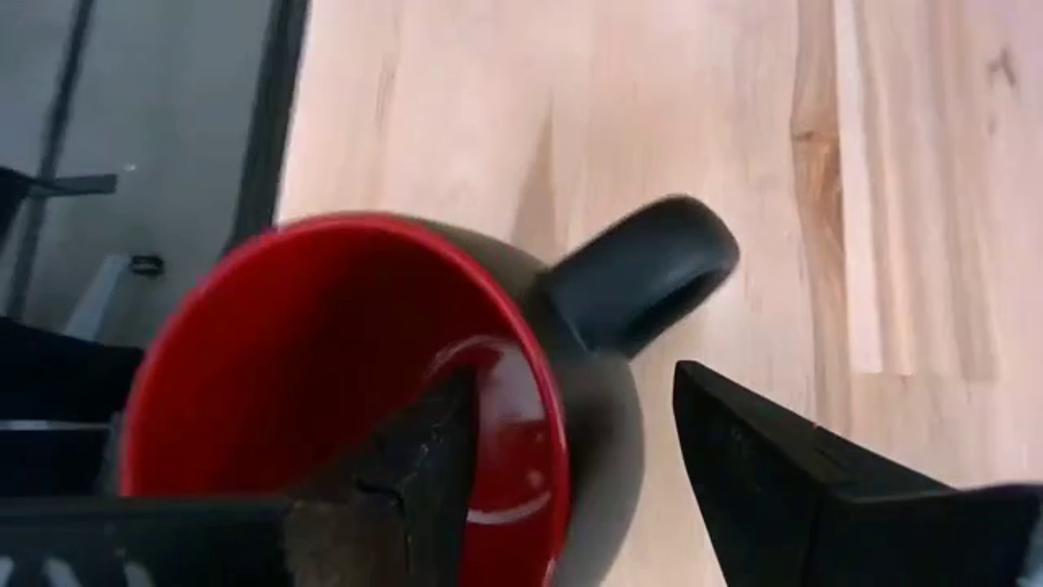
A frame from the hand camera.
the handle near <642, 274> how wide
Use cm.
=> 2.3
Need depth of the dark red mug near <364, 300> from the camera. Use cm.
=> 13.6
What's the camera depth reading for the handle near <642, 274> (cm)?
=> 10.2
